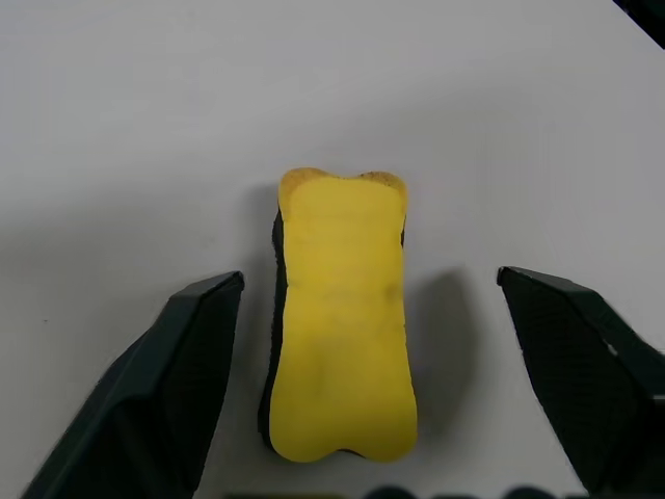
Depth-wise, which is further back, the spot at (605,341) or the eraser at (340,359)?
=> eraser at (340,359)
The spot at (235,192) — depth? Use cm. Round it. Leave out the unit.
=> 12
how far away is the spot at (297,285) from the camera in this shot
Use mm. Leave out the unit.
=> 95
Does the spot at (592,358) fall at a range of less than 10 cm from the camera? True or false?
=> true
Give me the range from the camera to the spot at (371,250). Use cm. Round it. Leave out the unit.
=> 10
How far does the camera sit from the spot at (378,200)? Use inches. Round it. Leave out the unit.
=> 4
